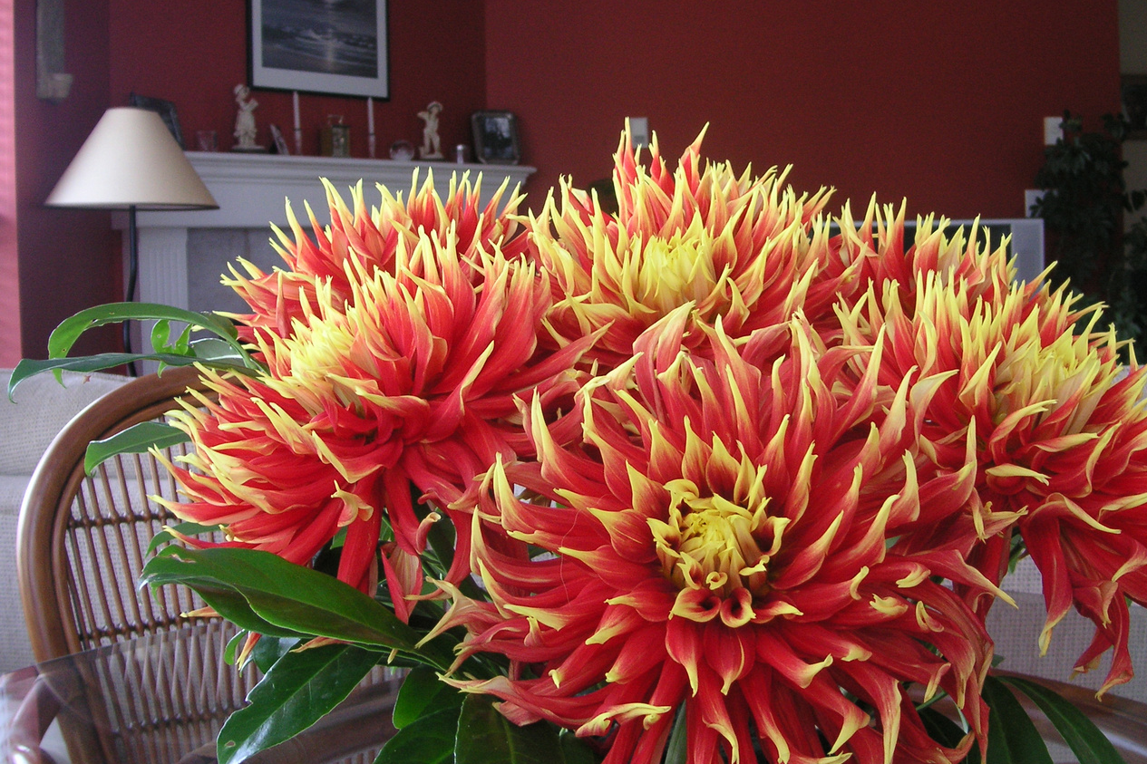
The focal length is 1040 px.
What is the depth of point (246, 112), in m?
4.703
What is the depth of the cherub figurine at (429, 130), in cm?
527.0
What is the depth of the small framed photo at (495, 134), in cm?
542.6
